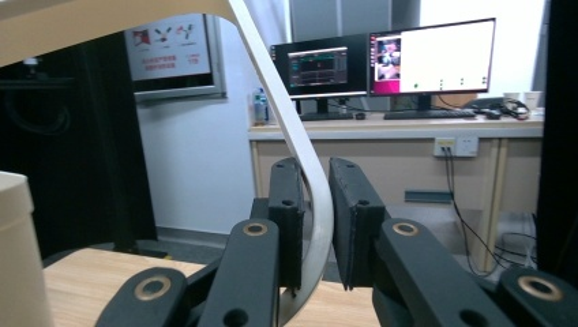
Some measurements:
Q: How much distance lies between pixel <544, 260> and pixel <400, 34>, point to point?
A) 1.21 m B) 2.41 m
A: A) 1.21 m
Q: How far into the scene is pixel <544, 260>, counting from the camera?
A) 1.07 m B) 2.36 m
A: A) 1.07 m
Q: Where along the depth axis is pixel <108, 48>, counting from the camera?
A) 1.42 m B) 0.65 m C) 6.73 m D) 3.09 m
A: A) 1.42 m
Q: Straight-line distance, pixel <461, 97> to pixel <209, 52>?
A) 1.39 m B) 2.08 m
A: A) 1.39 m
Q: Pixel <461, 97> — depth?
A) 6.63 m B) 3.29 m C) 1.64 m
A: C) 1.64 m
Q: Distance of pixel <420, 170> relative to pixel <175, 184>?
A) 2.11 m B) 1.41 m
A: B) 1.41 m
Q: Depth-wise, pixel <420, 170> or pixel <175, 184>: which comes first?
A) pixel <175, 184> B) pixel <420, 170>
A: B) pixel <420, 170>
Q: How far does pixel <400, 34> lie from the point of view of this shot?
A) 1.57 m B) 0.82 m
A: A) 1.57 m
